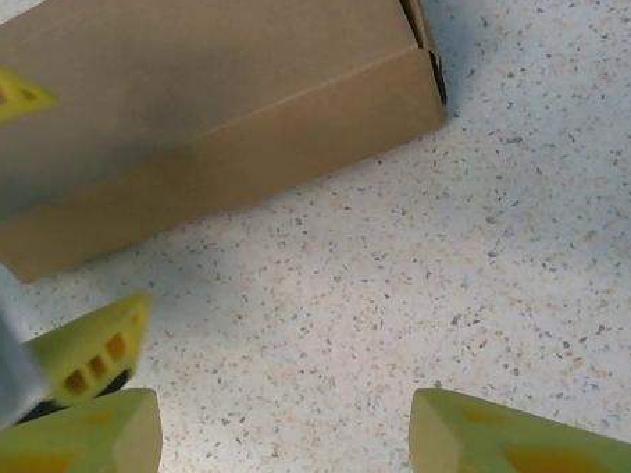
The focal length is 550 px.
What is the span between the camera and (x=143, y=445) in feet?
0.277

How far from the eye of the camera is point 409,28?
0.828 feet

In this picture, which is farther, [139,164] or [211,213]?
[211,213]

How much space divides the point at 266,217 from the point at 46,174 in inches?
5.01

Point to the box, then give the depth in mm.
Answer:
(205,103), 276 mm

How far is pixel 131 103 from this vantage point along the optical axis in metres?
0.292

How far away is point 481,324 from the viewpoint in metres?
0.263

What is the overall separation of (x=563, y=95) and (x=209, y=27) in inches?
7.47

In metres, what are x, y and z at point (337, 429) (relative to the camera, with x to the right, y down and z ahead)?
(0.010, 0.093, 0.268)

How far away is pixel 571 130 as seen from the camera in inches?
10.87

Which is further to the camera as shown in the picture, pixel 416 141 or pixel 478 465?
pixel 416 141

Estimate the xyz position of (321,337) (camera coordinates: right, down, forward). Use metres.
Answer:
(0.003, 0.052, 0.284)

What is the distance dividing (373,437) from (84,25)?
29.1 cm

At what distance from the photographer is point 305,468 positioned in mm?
268

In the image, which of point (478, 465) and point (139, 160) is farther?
point (139, 160)

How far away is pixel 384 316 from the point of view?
0.277 m

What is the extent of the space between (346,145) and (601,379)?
15.8 centimetres

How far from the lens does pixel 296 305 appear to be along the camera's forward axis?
0.293 metres
